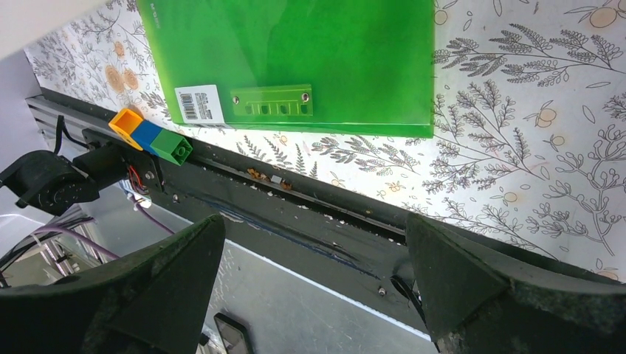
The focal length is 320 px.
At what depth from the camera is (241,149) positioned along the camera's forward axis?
0.390 m

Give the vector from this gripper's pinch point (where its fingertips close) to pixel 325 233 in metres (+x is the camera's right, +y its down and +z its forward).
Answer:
(0.012, 0.045, 0.236)

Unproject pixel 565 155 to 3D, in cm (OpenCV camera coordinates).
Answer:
(17.5, -1.7, 22.2)

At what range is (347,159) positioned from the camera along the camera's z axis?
318 mm

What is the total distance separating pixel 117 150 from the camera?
1.725 feet

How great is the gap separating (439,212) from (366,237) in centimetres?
9.0

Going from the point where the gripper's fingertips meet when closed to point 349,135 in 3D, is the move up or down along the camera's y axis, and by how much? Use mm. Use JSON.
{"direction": "up", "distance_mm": 61}

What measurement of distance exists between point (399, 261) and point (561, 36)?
0.781 ft

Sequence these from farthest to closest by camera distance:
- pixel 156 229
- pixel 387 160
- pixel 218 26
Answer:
pixel 156 229, pixel 218 26, pixel 387 160

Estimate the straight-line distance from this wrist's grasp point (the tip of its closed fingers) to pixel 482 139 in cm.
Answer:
16.8

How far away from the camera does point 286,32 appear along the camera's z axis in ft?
0.933

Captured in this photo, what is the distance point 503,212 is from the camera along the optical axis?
263 millimetres

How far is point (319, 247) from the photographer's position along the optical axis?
402 mm

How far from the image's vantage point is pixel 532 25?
19.8cm

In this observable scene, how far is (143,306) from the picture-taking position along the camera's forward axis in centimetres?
8.1

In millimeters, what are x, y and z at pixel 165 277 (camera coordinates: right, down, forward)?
(-44, 28, 92)

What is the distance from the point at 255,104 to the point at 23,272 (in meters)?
1.463

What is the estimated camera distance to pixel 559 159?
0.225 meters

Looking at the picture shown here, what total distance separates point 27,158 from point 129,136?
0.479ft

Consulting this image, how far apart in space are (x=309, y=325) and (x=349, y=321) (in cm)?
8.9

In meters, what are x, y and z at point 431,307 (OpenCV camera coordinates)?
(0.043, 0.047, 0.117)

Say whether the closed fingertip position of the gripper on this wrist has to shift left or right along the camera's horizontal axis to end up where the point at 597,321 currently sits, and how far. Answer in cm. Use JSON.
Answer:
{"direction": "right", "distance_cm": 4.5}

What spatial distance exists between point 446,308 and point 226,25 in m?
0.315

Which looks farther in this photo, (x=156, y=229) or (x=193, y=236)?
(x=156, y=229)

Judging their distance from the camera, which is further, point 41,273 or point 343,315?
point 41,273

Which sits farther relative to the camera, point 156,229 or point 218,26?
point 156,229

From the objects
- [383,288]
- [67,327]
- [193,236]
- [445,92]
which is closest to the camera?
[67,327]
